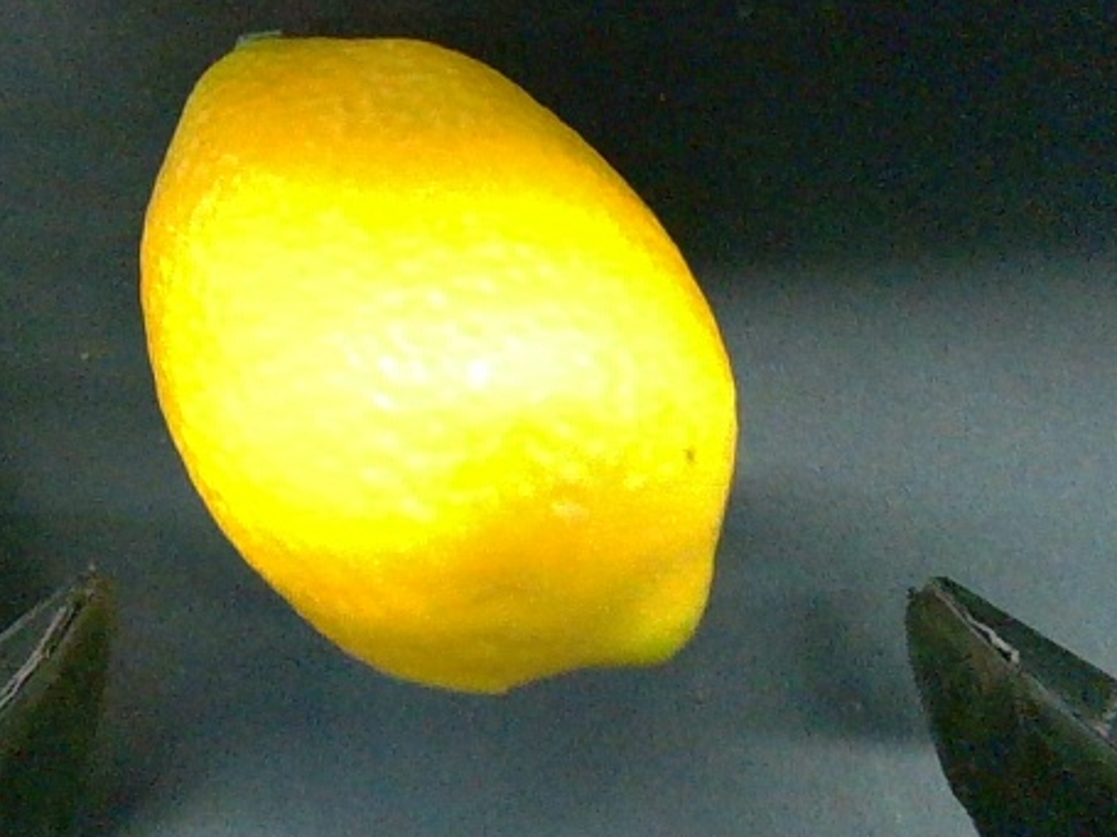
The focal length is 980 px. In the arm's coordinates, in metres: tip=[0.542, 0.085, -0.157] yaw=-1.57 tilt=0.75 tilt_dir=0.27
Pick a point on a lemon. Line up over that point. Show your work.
Lemon: pixel (435, 359)
Going straight down, the gripper lands at: (499, 614)
Error right in the picture ~ -0.003 m
Error up in the picture ~ 0.023 m
Picture right, in the arm's axes = (cos(yaw), sin(yaw)) = (cos(-1.57), sin(-1.57)) = (0.001, -1.000)
Picture up, in the arm's axes = (-sin(yaw), cos(yaw)) = (1.000, 0.001)
Move = error right * picture right + error up * picture up = -0.003 * (0.001, -1.000) + 0.023 * (1.000, 0.001) = (0.023, 0.003) m
Target = tip + move = (0.542, 0.085) + (0.023, 0.003) = (0.565, 0.088) m
Length of the move = sqrt(0.023**2 + 0.003**2) = 0.023 m
Lined up already (within 0.02 m)? 0.023 >= 0.02, so no
